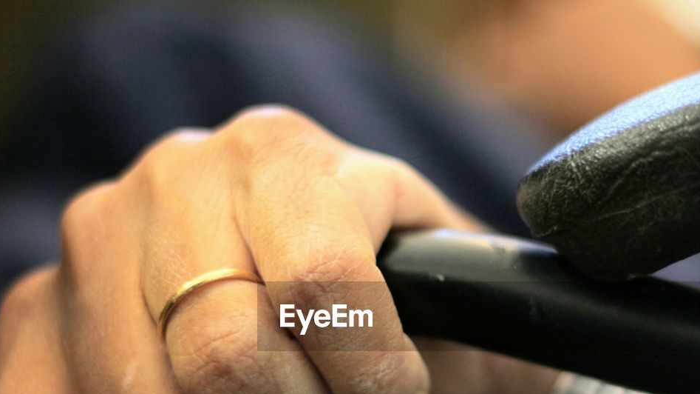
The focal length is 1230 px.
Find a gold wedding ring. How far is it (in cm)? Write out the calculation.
Location: (196, 287)
Endpoints: (157, 318), (253, 272)
Size in pixels = √((253 - 157)² + (318 - 272)²) = 106 px
Actual size ≈ 1.9 cm
Depth = focal length · actual size / size in pixels = 1230 · 1.9 / 106 = 22.0 cm
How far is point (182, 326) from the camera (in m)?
0.219
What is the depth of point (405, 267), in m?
0.219
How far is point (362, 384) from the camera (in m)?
0.220
